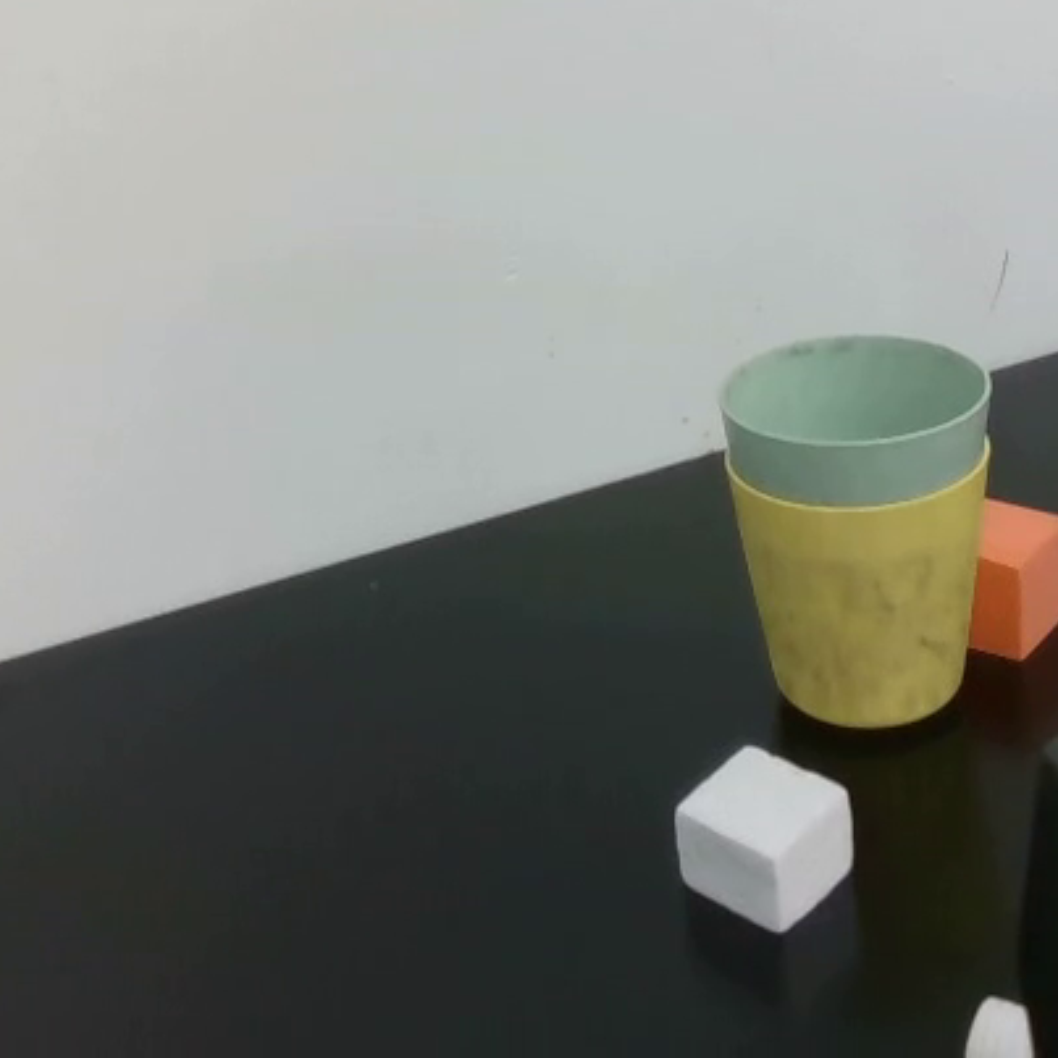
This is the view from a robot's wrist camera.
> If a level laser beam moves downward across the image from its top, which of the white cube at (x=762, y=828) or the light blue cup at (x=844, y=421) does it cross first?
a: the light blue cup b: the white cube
a
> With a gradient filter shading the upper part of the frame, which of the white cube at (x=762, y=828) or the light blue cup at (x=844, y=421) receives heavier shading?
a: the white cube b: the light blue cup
b
